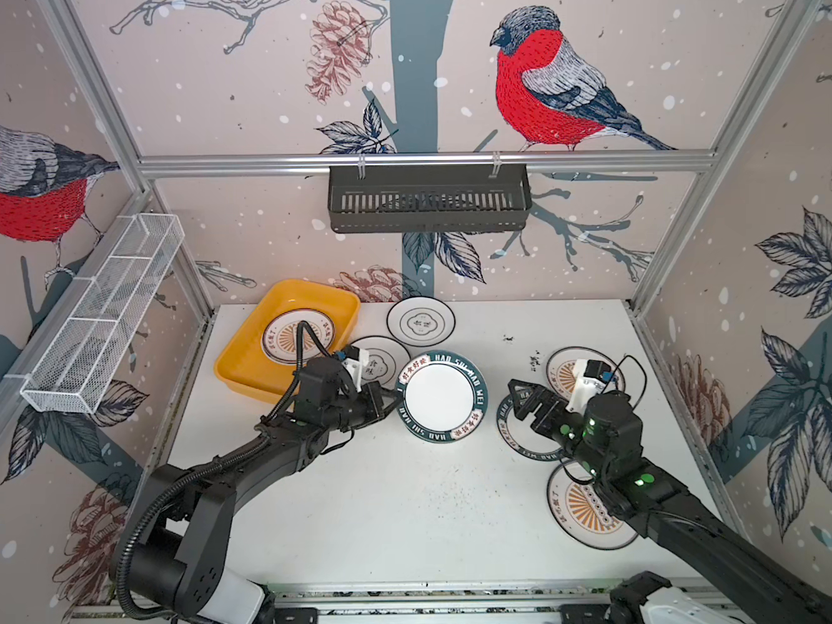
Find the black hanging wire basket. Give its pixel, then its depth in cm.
(496, 198), 95.0 cm
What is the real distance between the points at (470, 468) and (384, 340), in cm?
38.4
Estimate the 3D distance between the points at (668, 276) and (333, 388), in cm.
93.5
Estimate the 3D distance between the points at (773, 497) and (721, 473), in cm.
14.7
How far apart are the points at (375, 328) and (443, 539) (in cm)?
54.4
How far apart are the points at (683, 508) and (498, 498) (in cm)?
39.0
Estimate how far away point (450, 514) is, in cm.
87.2
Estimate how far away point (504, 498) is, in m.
0.898
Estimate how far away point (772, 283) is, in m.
0.801
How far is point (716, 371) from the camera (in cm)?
98.0
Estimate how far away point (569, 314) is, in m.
1.210
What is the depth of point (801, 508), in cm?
76.1
